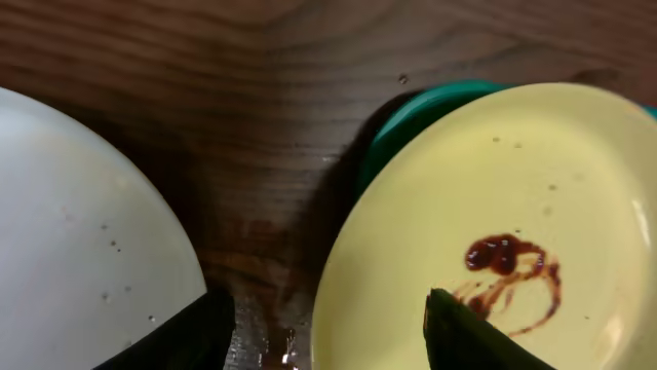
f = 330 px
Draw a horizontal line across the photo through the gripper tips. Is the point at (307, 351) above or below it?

Below.

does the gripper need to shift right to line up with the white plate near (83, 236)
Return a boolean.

False

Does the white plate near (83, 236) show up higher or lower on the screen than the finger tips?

Higher.

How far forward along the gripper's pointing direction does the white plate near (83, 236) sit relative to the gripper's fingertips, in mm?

47 millimeters.

